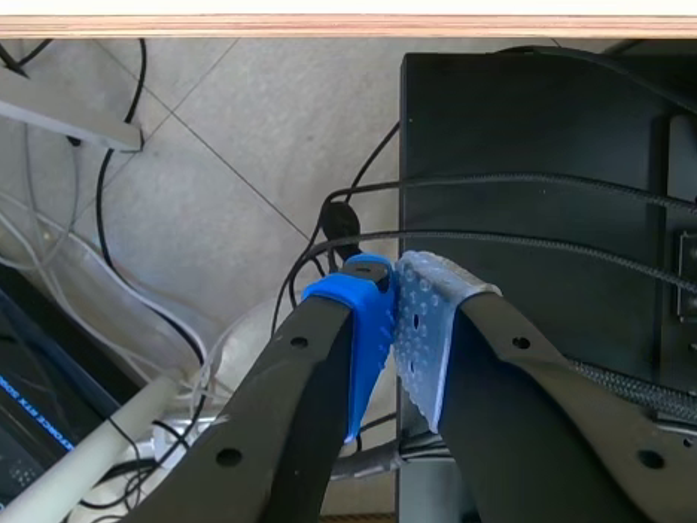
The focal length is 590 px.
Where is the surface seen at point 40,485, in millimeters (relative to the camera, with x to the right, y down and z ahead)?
(-262, 190, 495)

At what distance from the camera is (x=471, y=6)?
0.410 ft

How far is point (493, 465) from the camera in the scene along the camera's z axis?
0.303 feet

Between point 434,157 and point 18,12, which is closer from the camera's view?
point 18,12

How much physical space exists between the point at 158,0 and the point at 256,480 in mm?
105

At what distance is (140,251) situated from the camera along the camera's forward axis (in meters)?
0.873

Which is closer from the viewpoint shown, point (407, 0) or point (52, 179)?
point (407, 0)

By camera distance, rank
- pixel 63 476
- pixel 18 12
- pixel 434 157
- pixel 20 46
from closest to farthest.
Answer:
pixel 18 12
pixel 434 157
pixel 63 476
pixel 20 46

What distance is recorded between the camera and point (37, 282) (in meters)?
0.870

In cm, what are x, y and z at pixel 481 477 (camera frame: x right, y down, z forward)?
(2.2, 3.6, 9.7)

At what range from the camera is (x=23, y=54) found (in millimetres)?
846

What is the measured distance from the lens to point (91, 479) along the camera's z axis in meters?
0.541

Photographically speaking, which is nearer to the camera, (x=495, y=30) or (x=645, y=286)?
(x=495, y=30)

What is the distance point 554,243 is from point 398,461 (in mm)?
172

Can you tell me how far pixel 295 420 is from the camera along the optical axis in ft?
0.245

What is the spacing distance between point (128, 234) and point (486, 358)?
2.812 ft

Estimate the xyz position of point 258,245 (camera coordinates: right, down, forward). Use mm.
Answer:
(-134, -24, 870)

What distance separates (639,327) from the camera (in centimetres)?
36.8

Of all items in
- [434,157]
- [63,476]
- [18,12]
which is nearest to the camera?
[18,12]

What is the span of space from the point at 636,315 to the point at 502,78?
17.0cm

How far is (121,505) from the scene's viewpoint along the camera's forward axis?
0.849 m

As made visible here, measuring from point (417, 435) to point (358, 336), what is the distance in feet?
0.916

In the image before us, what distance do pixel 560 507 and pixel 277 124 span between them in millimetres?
822
